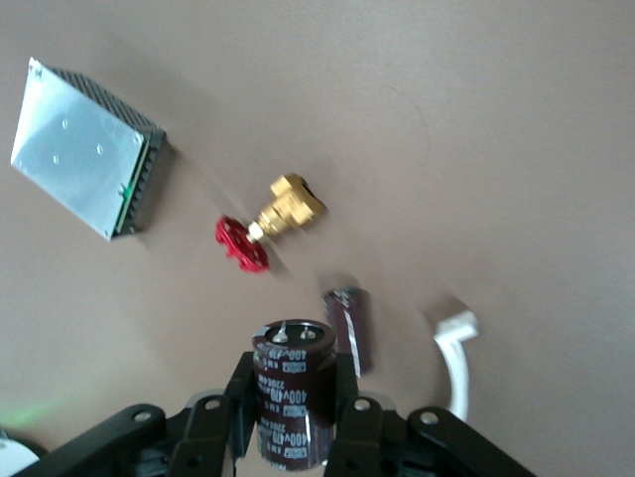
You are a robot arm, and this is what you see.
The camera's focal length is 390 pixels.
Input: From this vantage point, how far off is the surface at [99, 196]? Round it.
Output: ~12in
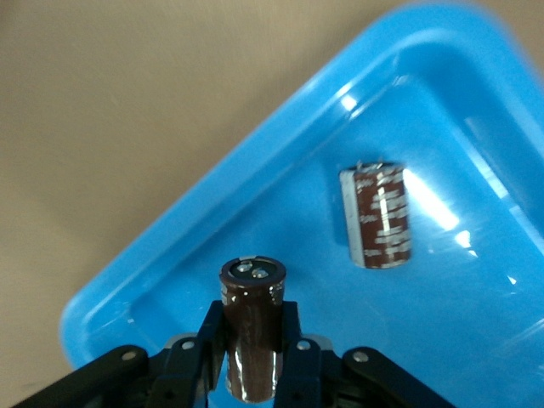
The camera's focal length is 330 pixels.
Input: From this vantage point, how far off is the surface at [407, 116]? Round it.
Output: ~6in
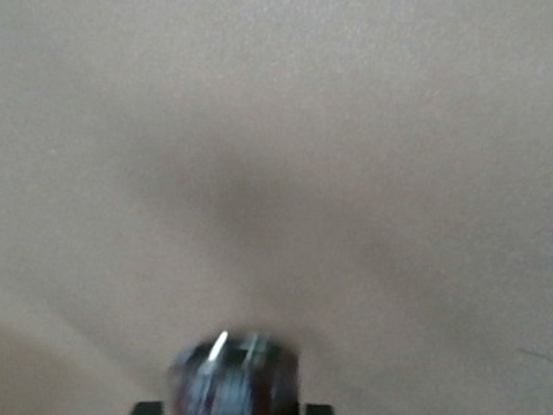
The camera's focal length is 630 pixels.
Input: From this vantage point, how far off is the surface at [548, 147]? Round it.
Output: ~6in
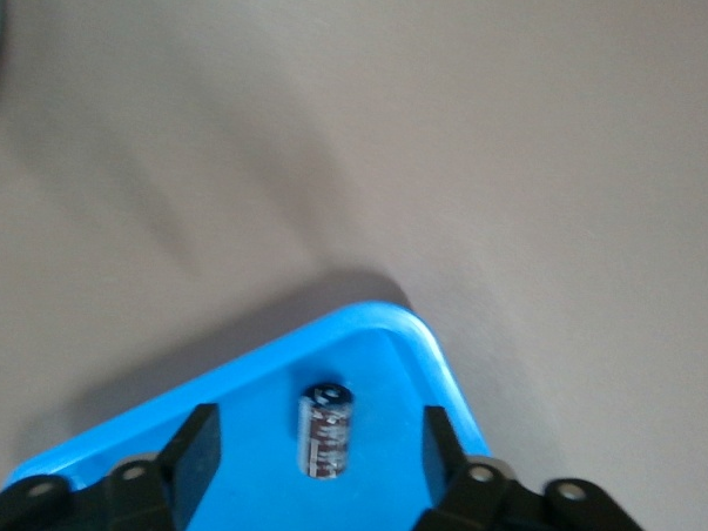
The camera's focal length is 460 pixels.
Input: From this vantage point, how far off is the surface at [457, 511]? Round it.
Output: ~4in
